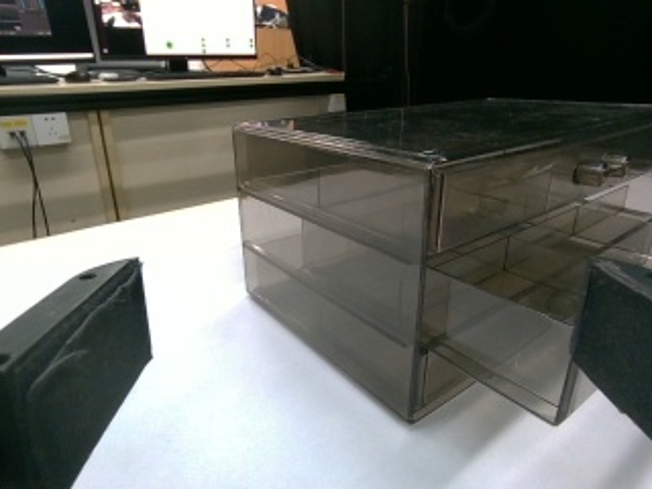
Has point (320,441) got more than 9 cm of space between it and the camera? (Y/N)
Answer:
Y
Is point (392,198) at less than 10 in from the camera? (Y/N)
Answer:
Y
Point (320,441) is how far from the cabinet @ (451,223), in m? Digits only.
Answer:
0.097
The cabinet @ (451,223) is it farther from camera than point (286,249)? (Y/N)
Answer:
N
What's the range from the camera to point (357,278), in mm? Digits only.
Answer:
186
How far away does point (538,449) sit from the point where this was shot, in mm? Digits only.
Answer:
170
